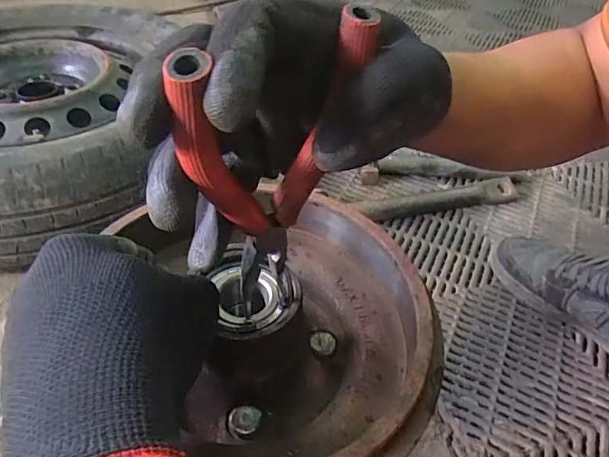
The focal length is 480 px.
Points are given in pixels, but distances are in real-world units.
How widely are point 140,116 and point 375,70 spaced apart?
3.52 inches

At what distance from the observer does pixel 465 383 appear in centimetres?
54.2

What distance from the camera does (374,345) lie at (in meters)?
0.315

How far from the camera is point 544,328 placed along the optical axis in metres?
0.608

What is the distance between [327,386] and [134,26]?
2.468ft

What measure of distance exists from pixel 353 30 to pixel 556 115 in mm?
216

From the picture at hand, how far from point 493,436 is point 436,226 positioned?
0.318 meters

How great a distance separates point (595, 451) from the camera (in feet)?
1.626

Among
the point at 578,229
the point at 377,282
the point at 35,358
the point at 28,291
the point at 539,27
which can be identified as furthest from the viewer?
the point at 539,27

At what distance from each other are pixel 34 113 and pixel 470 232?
635mm

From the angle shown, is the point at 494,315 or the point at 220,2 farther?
the point at 220,2

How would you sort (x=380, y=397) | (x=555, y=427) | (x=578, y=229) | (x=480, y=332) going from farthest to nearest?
(x=578, y=229) > (x=480, y=332) > (x=555, y=427) > (x=380, y=397)

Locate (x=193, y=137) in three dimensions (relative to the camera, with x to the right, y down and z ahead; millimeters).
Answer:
(-36, -30, 159)

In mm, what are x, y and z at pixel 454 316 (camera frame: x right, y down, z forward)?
(188, 110, 609)

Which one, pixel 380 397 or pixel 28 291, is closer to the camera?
pixel 28 291

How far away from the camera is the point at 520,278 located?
2.036 ft

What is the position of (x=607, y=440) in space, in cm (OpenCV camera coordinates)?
(31.4, 21.9, 50.7)

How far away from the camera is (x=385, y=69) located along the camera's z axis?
0.184 meters

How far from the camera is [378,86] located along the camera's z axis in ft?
0.596

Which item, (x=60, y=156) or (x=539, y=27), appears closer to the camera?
(x=60, y=156)

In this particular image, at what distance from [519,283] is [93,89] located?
633 millimetres

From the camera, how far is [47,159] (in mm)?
536

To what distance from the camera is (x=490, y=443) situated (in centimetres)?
49.2
